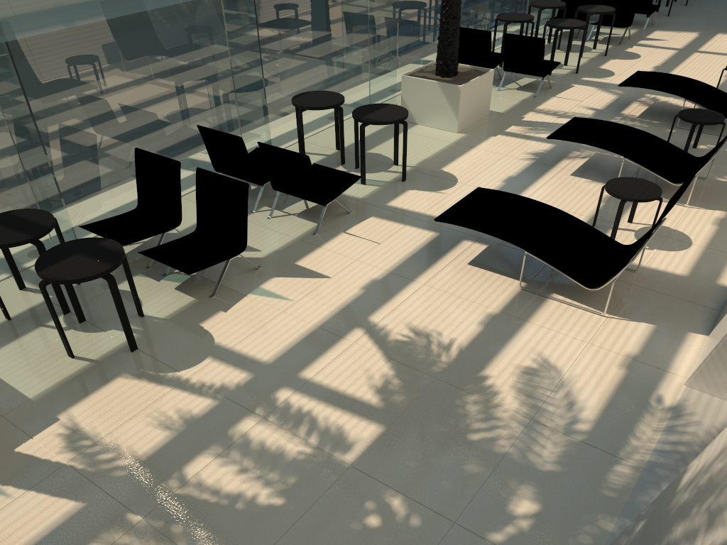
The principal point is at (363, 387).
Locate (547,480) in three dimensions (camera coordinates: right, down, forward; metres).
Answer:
(1.23, 0.62, 4.15)

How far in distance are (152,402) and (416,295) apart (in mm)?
2577

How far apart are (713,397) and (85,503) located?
15.1 ft

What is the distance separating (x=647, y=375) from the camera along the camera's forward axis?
4.94 metres

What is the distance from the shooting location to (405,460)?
430cm

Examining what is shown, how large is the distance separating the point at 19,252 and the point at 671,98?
9.88 metres

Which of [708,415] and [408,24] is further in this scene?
[408,24]

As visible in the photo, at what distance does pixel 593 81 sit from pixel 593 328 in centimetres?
752

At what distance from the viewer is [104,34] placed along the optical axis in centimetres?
607

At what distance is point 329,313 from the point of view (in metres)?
5.66

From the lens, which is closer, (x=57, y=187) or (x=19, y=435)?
(x=19, y=435)

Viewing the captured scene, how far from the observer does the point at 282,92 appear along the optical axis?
827 centimetres

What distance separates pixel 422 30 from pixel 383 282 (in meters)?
6.57

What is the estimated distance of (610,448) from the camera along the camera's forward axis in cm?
436

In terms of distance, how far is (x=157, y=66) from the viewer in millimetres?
6660

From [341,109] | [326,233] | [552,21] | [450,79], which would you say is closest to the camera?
[326,233]

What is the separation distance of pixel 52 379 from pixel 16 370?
0.36 m

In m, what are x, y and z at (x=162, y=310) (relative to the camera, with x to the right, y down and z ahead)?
(-1.87, -0.72, 5.74)

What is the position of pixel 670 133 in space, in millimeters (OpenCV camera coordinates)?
(4103, -3394, 8270)

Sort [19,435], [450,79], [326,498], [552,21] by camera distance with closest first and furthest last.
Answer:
[326,498], [19,435], [450,79], [552,21]

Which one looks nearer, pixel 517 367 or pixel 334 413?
pixel 334 413

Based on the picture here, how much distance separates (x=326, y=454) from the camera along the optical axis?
14.3ft

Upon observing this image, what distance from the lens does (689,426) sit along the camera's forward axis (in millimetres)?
4501
